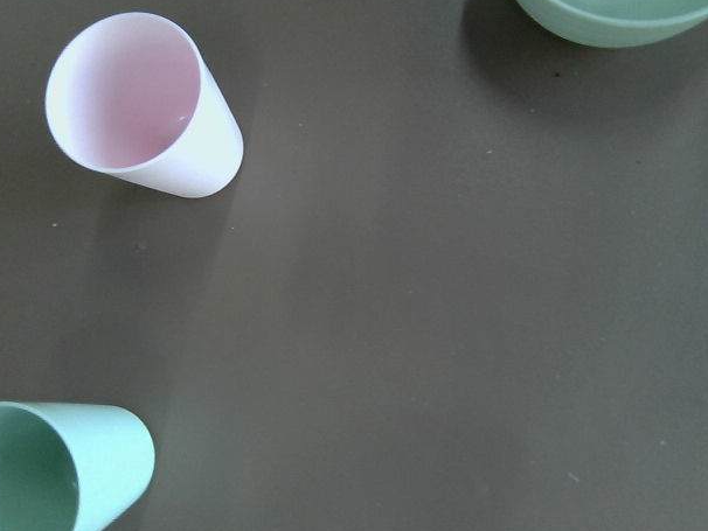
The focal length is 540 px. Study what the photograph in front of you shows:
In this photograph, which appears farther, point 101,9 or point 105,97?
point 101,9

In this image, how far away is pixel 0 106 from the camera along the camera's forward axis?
34.8 centimetres

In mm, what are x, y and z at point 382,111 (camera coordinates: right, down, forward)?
(17, -89, 311)

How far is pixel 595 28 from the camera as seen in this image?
0.252m

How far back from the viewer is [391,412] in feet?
0.937

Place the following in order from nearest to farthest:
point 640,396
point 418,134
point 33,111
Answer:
point 640,396
point 418,134
point 33,111

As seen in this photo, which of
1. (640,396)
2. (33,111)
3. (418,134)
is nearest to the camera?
(640,396)

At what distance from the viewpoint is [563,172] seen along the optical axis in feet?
0.957

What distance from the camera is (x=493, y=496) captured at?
0.895 ft

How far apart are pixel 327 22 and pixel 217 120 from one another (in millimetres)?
109

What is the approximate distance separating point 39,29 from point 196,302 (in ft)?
0.707

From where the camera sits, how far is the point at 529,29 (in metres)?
0.306

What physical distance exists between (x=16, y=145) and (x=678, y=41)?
397 mm

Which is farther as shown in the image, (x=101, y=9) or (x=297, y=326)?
(x=101, y=9)

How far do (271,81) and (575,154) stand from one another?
7.08 inches

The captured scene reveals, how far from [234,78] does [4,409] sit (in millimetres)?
214

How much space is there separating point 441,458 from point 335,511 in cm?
6.2

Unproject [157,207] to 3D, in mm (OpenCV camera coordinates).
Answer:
(-117, -35, 322)

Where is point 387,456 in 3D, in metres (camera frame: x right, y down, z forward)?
(0.017, 0.100, 0.283)

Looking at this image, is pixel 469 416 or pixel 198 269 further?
pixel 198 269

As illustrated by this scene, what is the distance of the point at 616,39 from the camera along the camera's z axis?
25.9cm

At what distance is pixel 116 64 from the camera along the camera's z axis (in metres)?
0.267

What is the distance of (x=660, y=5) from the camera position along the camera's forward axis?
0.290m
